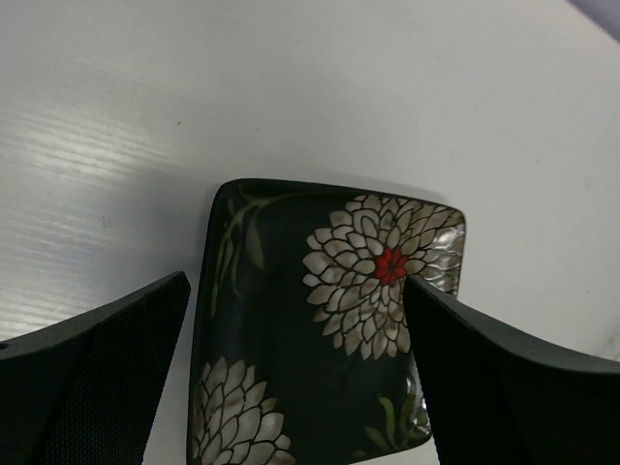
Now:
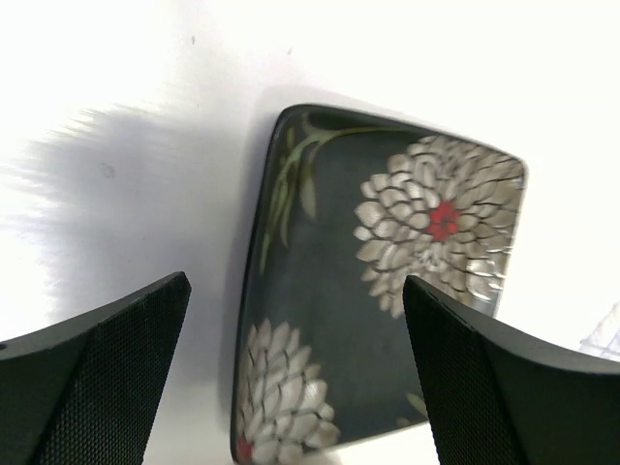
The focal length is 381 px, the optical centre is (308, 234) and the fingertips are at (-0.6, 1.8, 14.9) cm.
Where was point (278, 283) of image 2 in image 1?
[230, 325]
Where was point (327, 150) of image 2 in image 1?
[268, 212]
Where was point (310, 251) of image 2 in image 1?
[260, 297]
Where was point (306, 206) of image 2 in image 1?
[255, 260]
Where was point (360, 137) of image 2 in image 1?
[297, 200]
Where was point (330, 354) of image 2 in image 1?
[286, 387]
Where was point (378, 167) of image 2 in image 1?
[320, 222]
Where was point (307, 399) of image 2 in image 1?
[264, 429]
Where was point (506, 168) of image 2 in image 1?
[443, 217]
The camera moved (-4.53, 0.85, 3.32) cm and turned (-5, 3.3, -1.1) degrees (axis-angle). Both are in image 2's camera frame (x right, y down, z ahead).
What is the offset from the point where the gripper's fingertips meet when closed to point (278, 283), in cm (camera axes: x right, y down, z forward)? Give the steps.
Same point in image 1: (230, 325)
Lens distortion: small
Corrected for the turn = (230, 325) rotated by (5, -3.3, 1.1) degrees = (207, 290)
Shift in x = 207 - 278 = -71 px
Pixels from centre = 207 - 308 = -101 px
Depth = (focal length * move right - pixels from centre * move ahead) / shift = (381 * (-4.53) - (-101) * 3.32) / (-71) = (-1725.93 - (-335.32)) / (-71) = -1390.61 / (-71) = 19.6 cm
Right of the camera = (x - centre x) * depth / focal length = (278 - 308) * 19.6 / 381 = -1.5 cm
Down from the camera = (y - centre y) * depth / focal length = (283 - 234) * 19.6 / 381 = 2.5 cm
Offset = (right, down, depth) - fingertips = (-1.5, 2.5, 19.6) - (-0.6, 1.8, 14.9) = (-0.9, 0.7, 4.7) cm
Is that point where the fingertips would close? no
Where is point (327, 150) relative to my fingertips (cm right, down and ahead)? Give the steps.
Same point in image 1: (268, 212)
Lens distortion: small
Corrected for the turn = (268, 212) rotated by (5, -3.3, 1.1) degrees = (246, 177)
Shift in x = 246 - 327 = -81 px
Pixels from centre = 246 - 308 = -62 px
Depth = (focal length * move right - pixels from centre * move ahead) / shift = (381 * (-4.53) - (-62) * 3.32) / (-81) = (-1725.93 - (-205.84)) / (-81) = -1520.09 / (-81) = 18.8 cm
Right of the camera = (x - centre x) * depth / focal length = (327 - 308) * 18.8 / 381 = 0.9 cm
Down from the camera = (y - centre y) * depth / focal length = (150 - 234) * 18.8 / 381 = -4.1 cm
Offset = (right, down, depth) - fingertips = (0.9, -4.1, 18.8) - (-0.6, 1.8, 14.9) = (1.5, -5.9, 3.9) cm
Is that point where the fingertips would close? no
